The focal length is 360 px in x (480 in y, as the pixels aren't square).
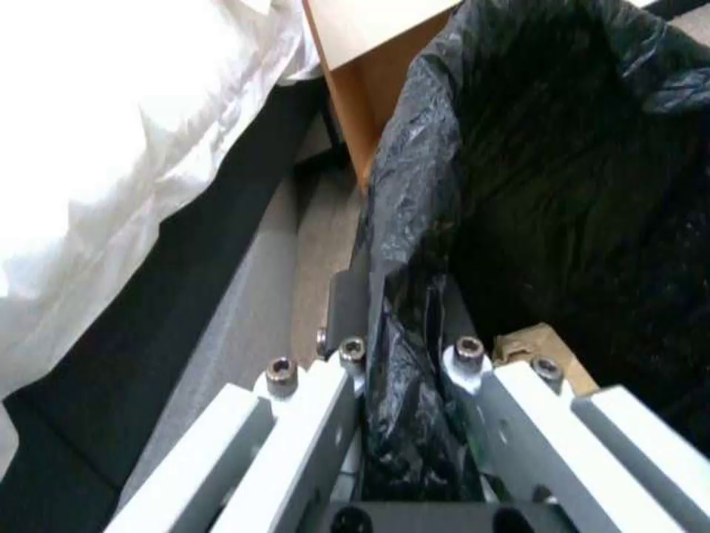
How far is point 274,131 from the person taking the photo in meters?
0.72

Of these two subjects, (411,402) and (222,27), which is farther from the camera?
(222,27)

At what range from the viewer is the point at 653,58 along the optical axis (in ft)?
0.52

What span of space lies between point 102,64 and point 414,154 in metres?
0.34

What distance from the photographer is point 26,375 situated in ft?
0.82

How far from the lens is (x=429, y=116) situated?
11.7 centimetres

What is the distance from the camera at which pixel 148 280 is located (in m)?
0.39

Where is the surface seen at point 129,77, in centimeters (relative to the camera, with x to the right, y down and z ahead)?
(-21.5, -13.5, 34.4)

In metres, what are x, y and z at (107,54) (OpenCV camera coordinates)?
(-0.227, -0.145, 0.330)

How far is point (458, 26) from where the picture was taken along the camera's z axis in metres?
0.13

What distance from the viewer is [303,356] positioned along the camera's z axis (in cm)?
66.1

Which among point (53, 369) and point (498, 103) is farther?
point (53, 369)

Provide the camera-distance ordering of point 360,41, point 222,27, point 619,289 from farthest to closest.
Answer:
point 360,41 > point 222,27 > point 619,289

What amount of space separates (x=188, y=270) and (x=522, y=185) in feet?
1.30

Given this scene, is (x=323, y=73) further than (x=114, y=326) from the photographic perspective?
Yes

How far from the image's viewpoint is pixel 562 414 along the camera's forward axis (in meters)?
0.07

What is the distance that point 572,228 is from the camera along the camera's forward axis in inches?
8.06

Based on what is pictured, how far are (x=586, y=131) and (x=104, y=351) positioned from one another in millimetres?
400

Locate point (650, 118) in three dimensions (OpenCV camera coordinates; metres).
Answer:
(0.139, -0.051, 0.168)

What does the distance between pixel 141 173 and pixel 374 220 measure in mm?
308

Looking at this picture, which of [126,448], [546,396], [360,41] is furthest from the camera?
[360,41]

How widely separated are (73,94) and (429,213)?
0.32 meters

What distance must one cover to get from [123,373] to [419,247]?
1.190 ft
